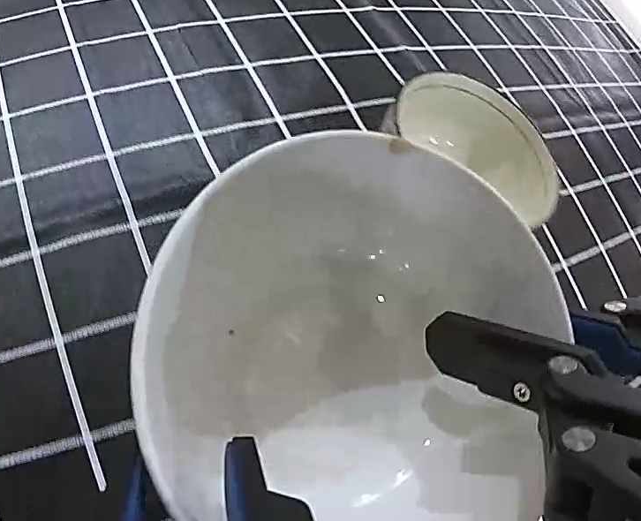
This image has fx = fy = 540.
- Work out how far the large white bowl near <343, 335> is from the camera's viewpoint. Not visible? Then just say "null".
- 150 millimetres.
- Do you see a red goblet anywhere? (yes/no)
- No.
